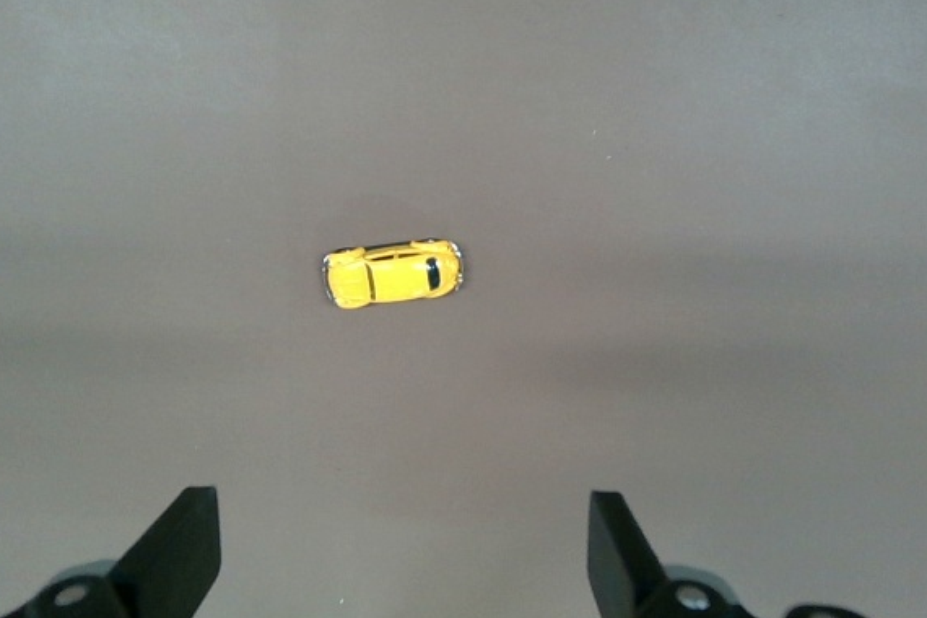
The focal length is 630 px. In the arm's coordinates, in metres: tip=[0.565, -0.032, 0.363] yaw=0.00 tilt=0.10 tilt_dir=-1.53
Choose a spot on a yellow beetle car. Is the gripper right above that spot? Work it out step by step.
Yellow beetle car: at (409, 269)
Spot straight below the gripper: (430, 259)
Error right in the image ≈ -0.016 m
Error up in the image ≈ -0.006 m
Image right, in the arm's axes = (cos(yaw), sin(yaw)) = (cos(0.00), sin(0.00)) = (1.000, 0.000)
Image up, in the arm's axes = (-sin(yaw), cos(yaw)) = (0.000, 1.000)
Move = error right · image right + error up · image up = -0.016 · (1.000, 0.000) + (-0.006) · (0.000, 1.000) = (-0.016, -0.006) m
Target = tip + move = (0.565, -0.032) + (-0.016, -0.006) = (0.549, -0.038) m
Length of the move = √((-0.016)² + (-0.006)²) = 0.017 m
Lined up (within 0.02 m)? 0.017 < 0.02, so yes
